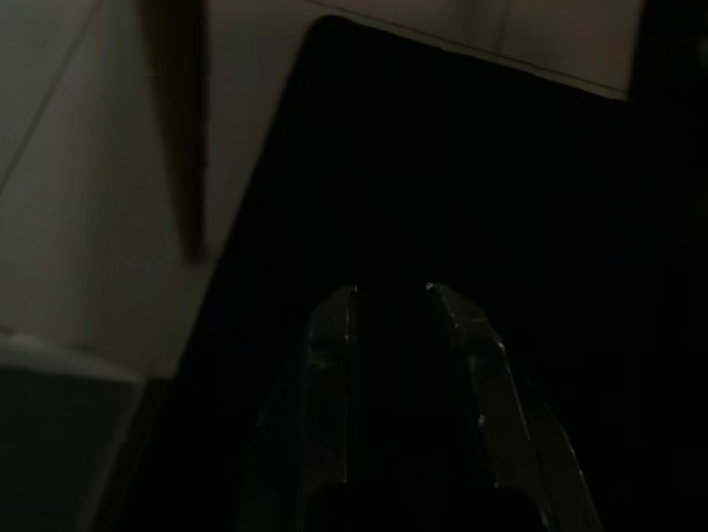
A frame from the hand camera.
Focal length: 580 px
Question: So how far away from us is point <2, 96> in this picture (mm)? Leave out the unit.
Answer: 824

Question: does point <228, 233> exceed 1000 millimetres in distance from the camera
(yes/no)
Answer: no

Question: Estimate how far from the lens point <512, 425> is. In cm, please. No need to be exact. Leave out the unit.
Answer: 7

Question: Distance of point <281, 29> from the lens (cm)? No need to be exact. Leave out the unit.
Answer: 87

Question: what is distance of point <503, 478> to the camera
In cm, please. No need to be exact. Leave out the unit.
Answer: 7

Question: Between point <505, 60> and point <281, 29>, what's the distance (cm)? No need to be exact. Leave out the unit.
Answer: 35

